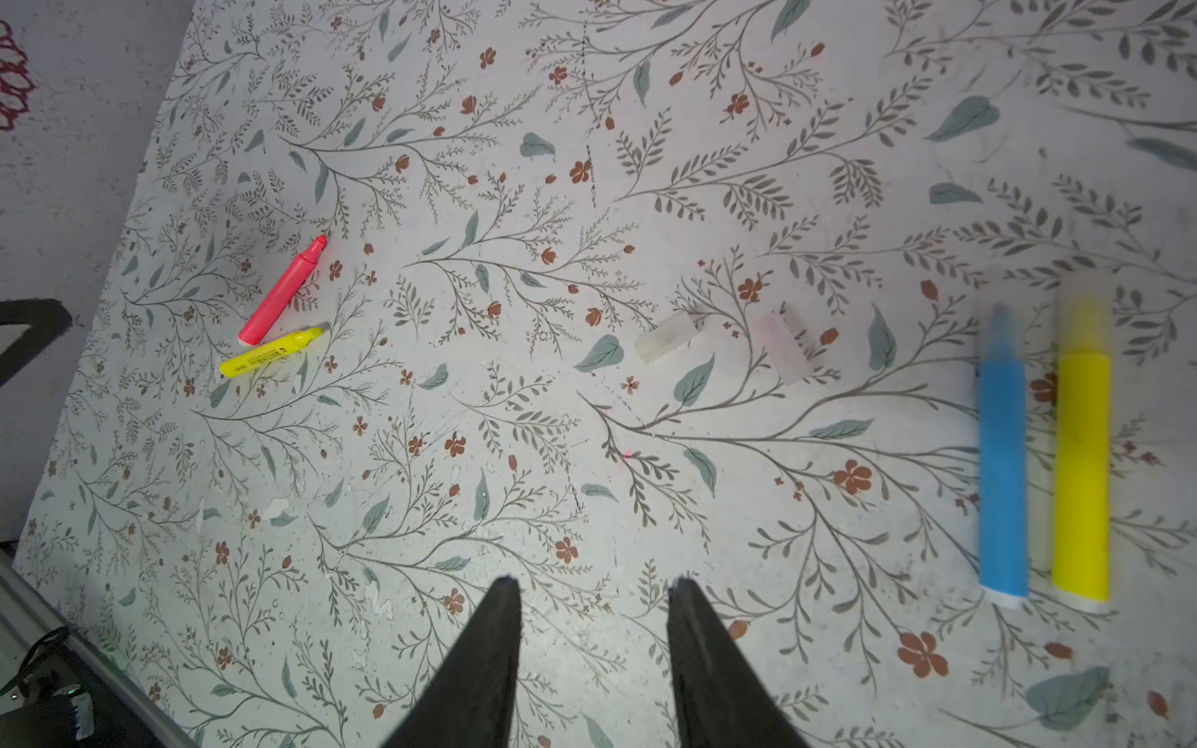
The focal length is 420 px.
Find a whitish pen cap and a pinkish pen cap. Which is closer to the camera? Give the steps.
Whitish pen cap: pixel (668, 338), depth ≈ 24.7 cm
Pinkish pen cap: pixel (784, 346), depth ≈ 22.2 cm
Compare the depths: 22.2 < 24.7
Answer: pinkish pen cap
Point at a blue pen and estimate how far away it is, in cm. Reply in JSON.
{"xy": [1002, 479], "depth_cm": 18.2}
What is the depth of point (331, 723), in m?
0.296
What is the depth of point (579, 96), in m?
0.305
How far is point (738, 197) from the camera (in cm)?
25.3
